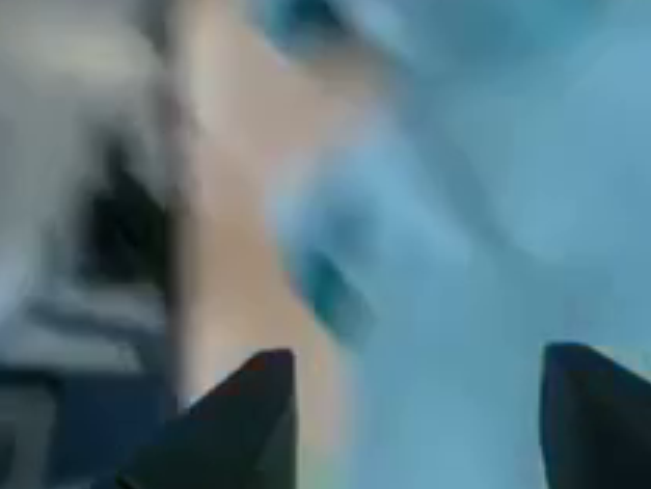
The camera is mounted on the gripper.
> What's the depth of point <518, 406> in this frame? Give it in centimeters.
22.9 cm
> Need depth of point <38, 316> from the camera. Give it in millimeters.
1170 mm
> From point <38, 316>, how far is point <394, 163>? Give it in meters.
0.986 m
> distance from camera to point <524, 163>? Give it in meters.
0.238 m
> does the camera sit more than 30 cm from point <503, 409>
no
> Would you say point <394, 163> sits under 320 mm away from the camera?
yes
